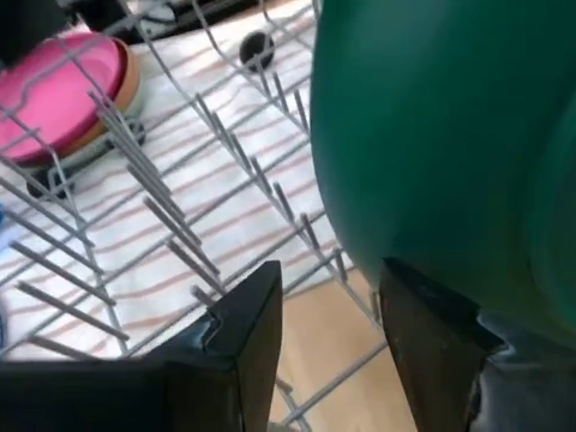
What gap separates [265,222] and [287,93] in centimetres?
15.5

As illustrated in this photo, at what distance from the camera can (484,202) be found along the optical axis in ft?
0.297

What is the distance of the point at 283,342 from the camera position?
28.4 cm

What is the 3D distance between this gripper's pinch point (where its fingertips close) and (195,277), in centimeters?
24.0

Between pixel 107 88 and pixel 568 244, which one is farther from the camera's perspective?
pixel 107 88

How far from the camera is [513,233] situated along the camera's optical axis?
0.093 meters

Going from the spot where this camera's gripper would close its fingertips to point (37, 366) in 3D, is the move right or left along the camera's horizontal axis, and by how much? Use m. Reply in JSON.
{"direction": "left", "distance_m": 0.034}

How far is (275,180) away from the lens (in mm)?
360

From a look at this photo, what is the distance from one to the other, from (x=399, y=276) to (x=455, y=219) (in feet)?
0.067

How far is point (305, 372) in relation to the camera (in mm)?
269

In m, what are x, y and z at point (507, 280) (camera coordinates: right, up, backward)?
(0.057, -0.017, -0.101)

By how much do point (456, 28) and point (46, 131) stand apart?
44.6 centimetres

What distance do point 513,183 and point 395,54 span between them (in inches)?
1.54

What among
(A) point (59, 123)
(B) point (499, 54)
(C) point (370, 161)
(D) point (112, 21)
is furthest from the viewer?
(D) point (112, 21)

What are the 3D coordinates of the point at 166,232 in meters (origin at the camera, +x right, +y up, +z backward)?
(-0.113, -0.015, -0.364)

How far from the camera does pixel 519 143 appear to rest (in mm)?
82

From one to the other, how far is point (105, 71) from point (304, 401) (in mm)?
407

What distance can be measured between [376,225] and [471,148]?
0.032 metres

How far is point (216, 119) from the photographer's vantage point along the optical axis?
37.0cm

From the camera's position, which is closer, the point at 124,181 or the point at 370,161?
the point at 370,161

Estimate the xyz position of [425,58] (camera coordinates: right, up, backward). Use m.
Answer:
(0.029, 0.033, -0.082)

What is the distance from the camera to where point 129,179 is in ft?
1.361

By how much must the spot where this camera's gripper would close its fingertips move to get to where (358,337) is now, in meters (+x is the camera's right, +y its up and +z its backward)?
(0.037, -0.067, -0.162)

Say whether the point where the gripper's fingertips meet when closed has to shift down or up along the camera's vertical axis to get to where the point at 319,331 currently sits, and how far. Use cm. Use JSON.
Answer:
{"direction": "down", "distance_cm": 6.5}

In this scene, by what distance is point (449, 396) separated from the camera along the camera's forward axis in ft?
0.221

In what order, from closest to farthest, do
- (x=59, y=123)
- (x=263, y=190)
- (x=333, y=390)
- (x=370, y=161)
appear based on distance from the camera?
(x=370, y=161), (x=333, y=390), (x=263, y=190), (x=59, y=123)

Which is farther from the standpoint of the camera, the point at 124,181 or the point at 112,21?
the point at 112,21
